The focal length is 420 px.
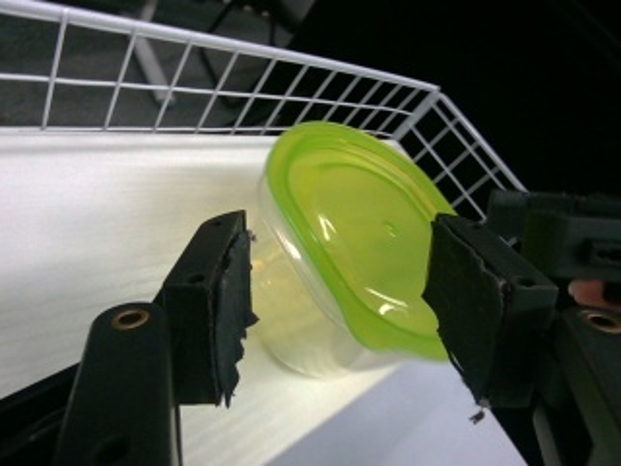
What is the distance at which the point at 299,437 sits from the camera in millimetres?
371

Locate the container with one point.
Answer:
(330, 282)

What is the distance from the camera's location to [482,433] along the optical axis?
50.9 centimetres

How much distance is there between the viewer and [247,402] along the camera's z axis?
355 millimetres

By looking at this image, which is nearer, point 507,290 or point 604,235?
point 507,290

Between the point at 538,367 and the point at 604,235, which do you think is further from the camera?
the point at 604,235

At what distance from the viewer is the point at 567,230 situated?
169 millimetres

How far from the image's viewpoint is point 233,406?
34.7 centimetres

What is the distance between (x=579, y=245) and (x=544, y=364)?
119 millimetres

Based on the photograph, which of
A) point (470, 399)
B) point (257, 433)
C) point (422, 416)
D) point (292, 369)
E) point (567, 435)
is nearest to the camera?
point (567, 435)

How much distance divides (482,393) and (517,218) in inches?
6.22

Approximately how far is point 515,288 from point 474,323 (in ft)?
0.051

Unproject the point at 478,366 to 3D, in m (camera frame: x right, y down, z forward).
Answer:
(0.033, 0.026, 0.083)

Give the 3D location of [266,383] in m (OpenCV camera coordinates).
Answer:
(-0.040, 0.135, 0.377)

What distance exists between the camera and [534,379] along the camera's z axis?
0.076m

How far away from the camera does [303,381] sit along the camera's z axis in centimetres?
40.1

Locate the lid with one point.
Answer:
(356, 233)

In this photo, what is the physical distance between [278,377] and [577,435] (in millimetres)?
343

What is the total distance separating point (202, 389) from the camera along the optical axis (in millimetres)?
80
